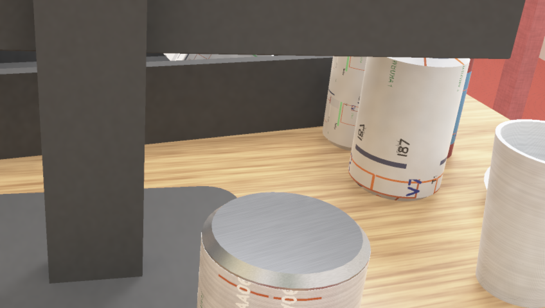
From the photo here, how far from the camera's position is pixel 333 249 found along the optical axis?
27.3cm

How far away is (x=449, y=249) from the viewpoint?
1.610 feet

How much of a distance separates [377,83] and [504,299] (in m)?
0.189

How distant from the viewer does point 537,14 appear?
224.7cm

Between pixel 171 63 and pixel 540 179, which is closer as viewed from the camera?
pixel 540 179

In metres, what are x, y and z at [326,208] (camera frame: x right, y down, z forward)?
(0.025, 0.026, 0.304)

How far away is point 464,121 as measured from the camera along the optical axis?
74.0 cm

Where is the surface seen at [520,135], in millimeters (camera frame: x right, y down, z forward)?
(169, -13, 448)

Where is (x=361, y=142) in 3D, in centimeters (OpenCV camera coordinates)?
(7.5, -0.9, 54.9)

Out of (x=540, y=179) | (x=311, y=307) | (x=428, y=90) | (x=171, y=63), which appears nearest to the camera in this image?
(x=311, y=307)

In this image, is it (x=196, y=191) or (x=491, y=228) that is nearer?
(x=491, y=228)

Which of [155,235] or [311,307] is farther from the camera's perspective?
[155,235]

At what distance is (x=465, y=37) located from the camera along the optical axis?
0.424 m

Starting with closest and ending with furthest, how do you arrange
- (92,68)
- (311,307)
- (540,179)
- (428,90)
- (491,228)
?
(311,307) < (92,68) < (540,179) < (491,228) < (428,90)

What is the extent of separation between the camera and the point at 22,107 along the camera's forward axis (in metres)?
0.539

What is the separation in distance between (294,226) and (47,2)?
0.165m

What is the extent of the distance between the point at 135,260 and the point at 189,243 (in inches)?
2.05

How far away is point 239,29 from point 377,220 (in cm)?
21.3

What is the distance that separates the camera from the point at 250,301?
0.851 feet

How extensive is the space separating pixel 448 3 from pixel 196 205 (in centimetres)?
22.9

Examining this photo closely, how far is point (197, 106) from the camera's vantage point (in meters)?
0.610

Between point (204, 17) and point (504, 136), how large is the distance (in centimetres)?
21.5

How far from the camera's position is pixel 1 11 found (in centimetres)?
34.3
